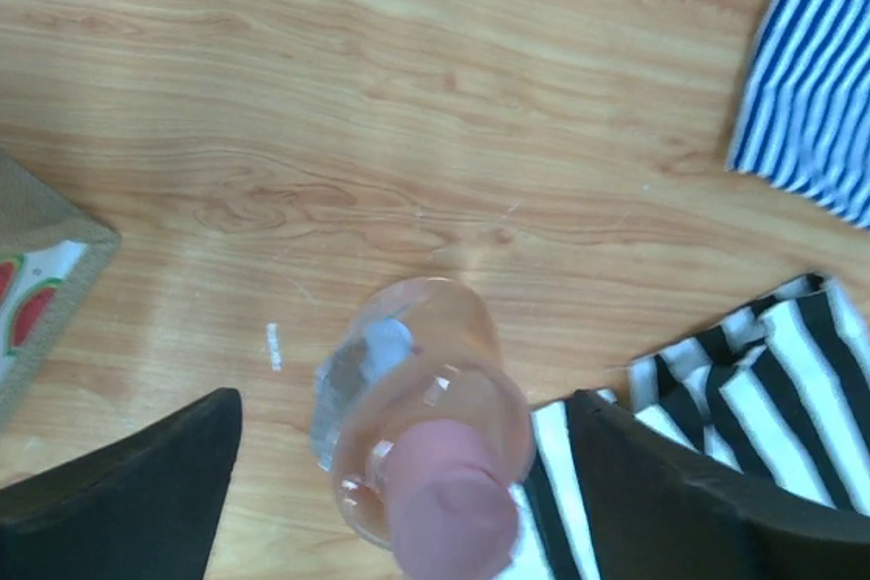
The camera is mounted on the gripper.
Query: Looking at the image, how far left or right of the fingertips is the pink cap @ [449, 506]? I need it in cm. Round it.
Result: 1 cm to the right
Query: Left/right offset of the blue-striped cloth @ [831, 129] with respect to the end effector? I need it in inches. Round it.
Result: 9 in to the right
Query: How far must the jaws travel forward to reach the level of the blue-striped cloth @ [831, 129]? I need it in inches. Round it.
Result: around 8 in
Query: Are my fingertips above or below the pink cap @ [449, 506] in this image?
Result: above
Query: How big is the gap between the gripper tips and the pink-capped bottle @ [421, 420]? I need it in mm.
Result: around 6 mm
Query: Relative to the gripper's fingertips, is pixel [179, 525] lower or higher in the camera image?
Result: lower
